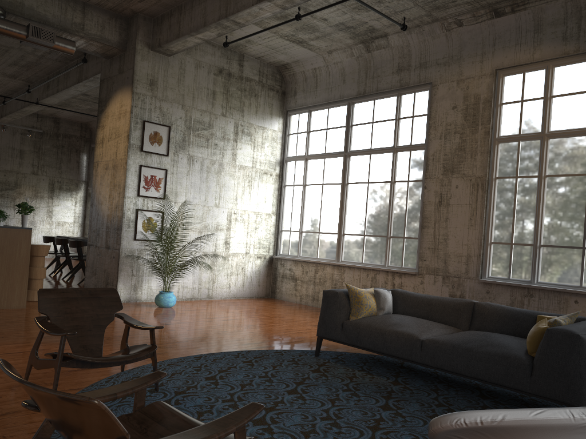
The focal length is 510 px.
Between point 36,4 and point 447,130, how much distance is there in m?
7.16

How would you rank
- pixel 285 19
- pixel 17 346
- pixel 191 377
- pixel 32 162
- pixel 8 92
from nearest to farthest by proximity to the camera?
pixel 191 377
pixel 17 346
pixel 285 19
pixel 8 92
pixel 32 162

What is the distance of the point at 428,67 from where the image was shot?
902 cm

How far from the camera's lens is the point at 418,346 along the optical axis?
5.02m

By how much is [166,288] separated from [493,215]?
5.69 metres

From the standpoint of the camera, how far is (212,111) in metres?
10.4

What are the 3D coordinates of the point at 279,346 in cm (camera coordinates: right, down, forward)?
(-17, 142, 654)

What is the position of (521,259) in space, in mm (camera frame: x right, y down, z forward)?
(3476, 365, 7731)

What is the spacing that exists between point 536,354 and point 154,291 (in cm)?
717

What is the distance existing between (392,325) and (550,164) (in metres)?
3.98

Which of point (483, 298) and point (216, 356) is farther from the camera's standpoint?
point (483, 298)

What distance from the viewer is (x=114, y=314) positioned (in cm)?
471

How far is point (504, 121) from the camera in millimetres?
8047

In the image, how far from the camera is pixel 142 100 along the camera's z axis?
367 inches

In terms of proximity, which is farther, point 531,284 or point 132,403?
point 531,284

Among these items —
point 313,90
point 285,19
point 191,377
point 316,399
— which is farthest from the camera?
point 313,90

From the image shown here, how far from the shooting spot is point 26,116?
1818 cm

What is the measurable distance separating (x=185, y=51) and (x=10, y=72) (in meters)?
6.61

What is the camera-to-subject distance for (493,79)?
814cm

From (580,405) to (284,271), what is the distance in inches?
311

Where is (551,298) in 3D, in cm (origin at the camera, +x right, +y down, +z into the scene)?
(373, 90, 731)

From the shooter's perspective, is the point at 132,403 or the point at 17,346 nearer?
the point at 132,403

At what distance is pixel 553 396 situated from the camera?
4.06 metres
